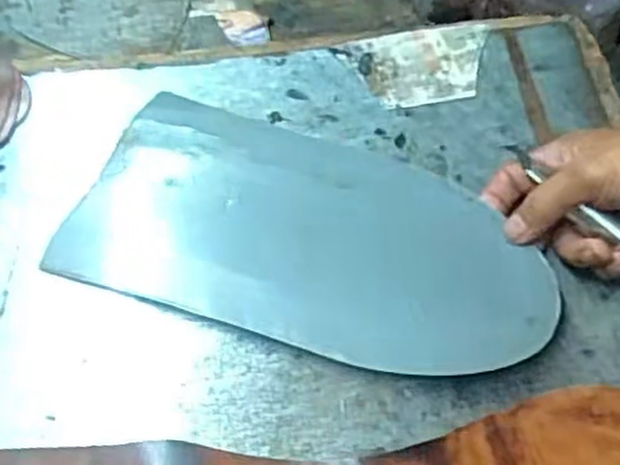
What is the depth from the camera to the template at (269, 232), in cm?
47.9
